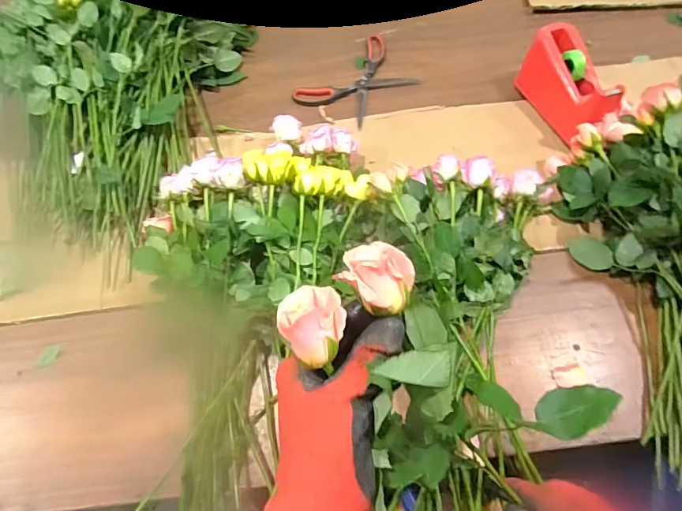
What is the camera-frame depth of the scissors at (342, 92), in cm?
85.9
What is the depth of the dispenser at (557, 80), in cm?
76.5
